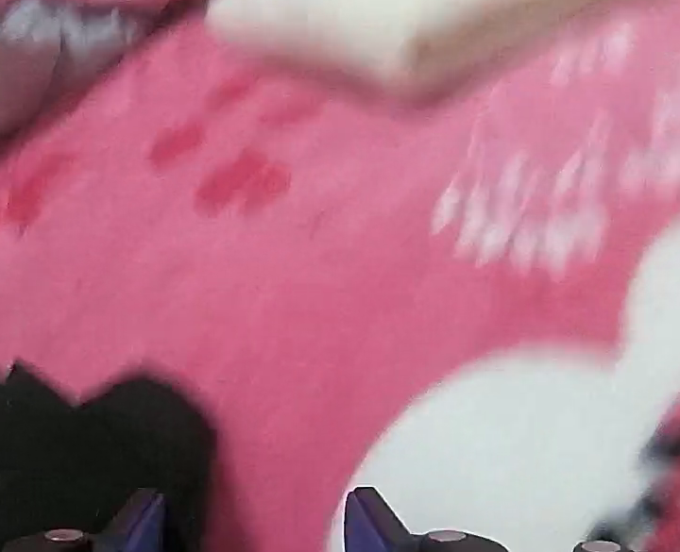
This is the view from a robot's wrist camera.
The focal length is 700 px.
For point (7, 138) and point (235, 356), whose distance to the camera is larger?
point (7, 138)

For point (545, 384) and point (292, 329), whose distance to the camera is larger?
point (292, 329)

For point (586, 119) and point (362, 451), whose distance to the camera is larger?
point (586, 119)

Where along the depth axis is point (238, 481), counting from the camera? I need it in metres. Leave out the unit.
0.207

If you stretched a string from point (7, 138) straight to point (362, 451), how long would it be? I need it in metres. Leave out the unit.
0.536

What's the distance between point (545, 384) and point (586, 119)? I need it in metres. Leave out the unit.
0.146

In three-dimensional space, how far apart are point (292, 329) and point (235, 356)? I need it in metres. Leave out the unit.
0.023

